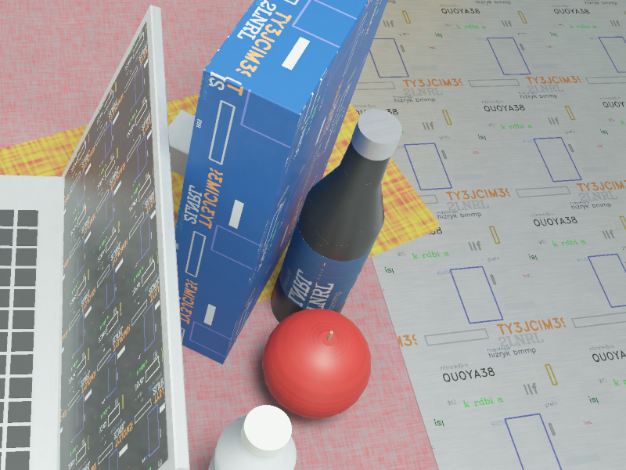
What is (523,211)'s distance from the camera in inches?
84.33

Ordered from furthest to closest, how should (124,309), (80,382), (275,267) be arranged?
(275,267) > (80,382) > (124,309)

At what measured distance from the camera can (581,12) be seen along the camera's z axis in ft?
8.59

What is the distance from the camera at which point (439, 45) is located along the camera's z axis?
7.893 ft

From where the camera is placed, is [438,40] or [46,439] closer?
[46,439]

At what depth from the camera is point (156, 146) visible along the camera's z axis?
589mm

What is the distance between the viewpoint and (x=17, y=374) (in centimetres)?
68.9

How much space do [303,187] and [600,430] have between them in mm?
1344

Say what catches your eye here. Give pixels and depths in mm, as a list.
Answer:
- bottle (257,442): 571 mm

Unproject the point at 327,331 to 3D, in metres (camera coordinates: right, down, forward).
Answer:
(0.011, 0.072, 0.692)

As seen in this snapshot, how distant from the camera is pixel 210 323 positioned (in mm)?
704

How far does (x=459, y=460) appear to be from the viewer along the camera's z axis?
1748mm

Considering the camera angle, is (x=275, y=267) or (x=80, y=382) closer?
(x=80, y=382)

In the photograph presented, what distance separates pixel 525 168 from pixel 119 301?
1754 mm

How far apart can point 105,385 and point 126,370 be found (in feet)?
0.13

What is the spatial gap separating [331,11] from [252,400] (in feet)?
1.05

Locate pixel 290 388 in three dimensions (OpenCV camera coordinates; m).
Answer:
(-0.016, 0.113, 0.685)

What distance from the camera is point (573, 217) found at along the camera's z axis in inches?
85.23
